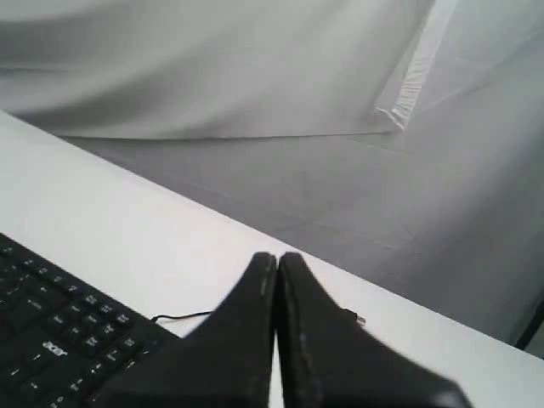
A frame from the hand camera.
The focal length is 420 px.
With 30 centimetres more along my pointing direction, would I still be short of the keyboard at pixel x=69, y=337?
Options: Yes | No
No
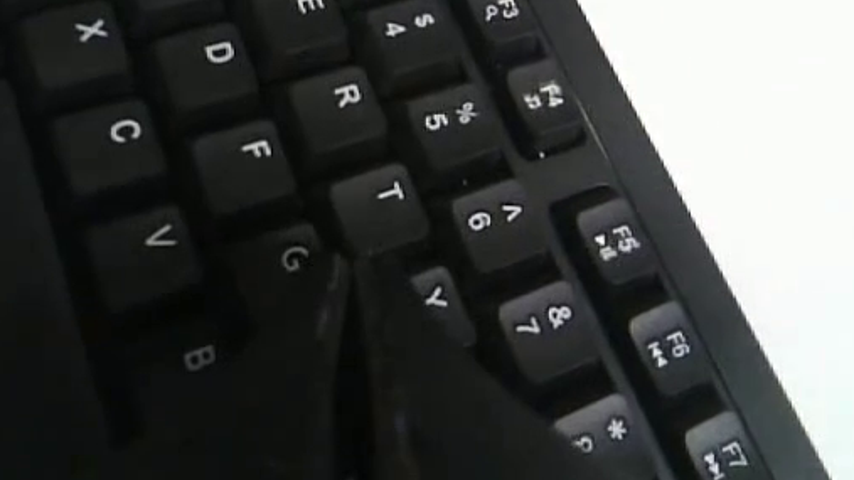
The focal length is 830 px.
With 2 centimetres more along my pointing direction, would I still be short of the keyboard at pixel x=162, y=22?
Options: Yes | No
Yes
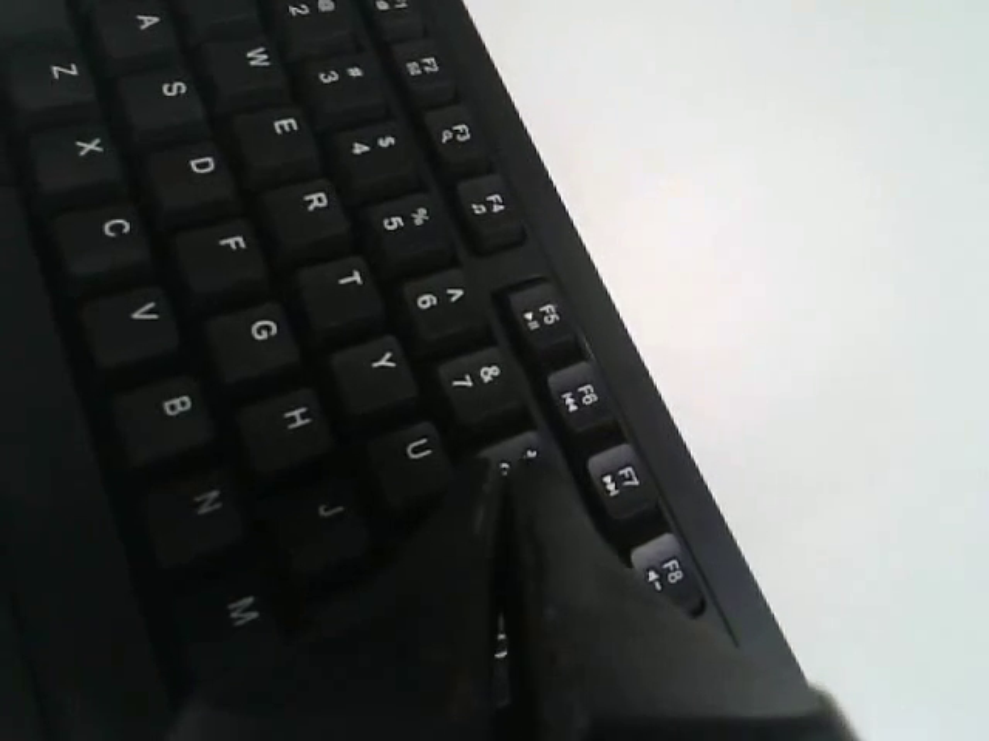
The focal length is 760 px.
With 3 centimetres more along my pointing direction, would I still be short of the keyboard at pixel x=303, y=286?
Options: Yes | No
Yes
